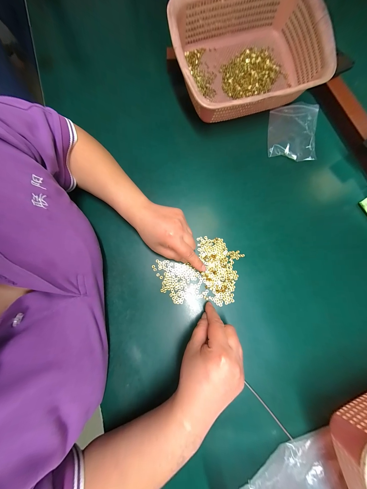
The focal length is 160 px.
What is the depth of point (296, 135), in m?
0.330
